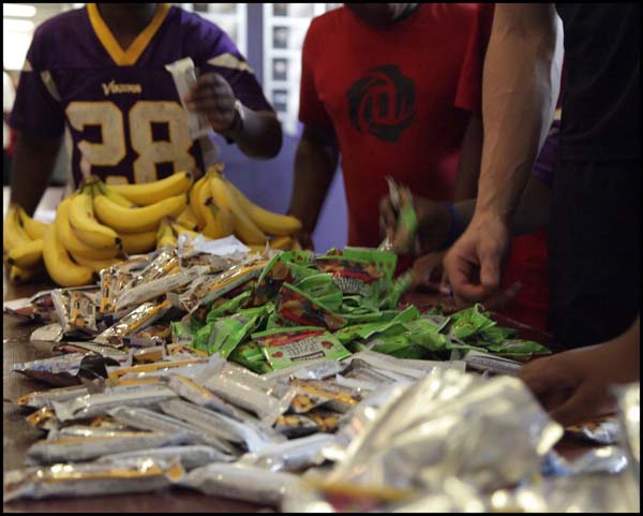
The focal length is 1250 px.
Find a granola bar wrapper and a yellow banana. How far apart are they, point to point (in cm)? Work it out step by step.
Granola bar wrapper: pixel (90, 480), depth ≈ 103.9 cm
Yellow banana: pixel (137, 214), depth ≈ 209.6 cm
Offset in the image plane ≈ 28.2 cm
Depth offset = 209.6 - 103.9 = 105.7 cm
Distance = sqrt(offset in the image plane^2 + depth offset^2) = sqrt(28.2^2 + 105.7^2) = 109.4 cm
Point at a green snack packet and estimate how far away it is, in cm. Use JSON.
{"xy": [298, 345], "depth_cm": 136.9}
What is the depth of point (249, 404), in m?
1.171
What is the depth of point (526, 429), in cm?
88.3
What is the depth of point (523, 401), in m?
0.893
